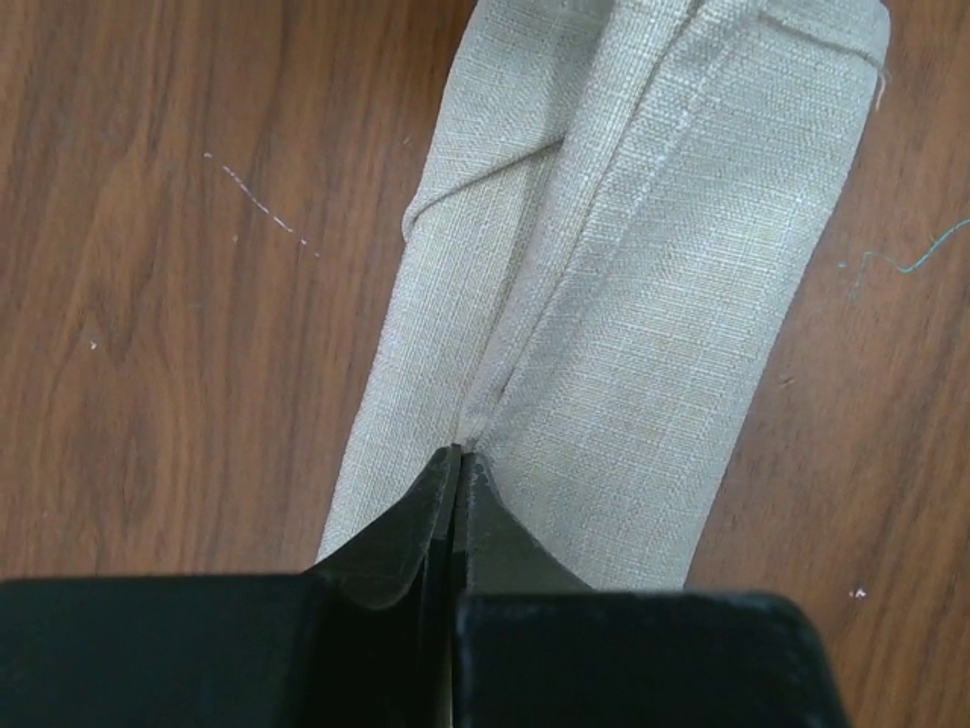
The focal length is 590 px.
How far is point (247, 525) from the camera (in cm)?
17.1
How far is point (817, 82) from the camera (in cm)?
13.0
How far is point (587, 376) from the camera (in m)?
0.144
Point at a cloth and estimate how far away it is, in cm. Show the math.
Location: (638, 167)
Edges: (406, 218), (775, 334)
Size in pixels = sqrt((775 - 406)^2 + (334 - 218)^2) = 387 px
Actual size ≈ 9.5 cm
Distance from the camera = focal length * actual size / size in pixels = 590 * 9.5 / 387 = 14.5 cm
